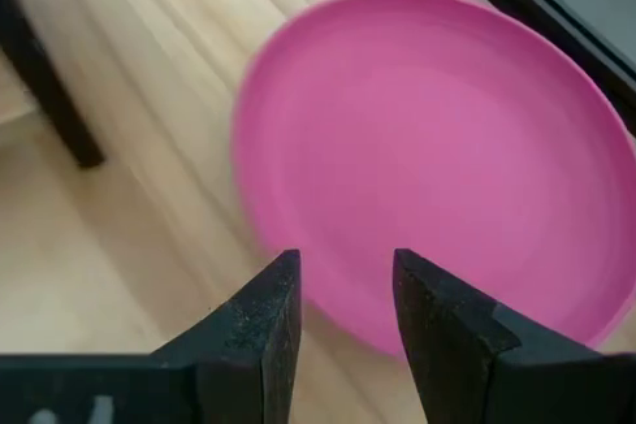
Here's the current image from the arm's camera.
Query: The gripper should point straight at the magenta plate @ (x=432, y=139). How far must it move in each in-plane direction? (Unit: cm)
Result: 5.3 centimetres right and 0.3 centimetres up should do it.
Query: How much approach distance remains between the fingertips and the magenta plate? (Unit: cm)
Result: About 12.4 centimetres along the axis.
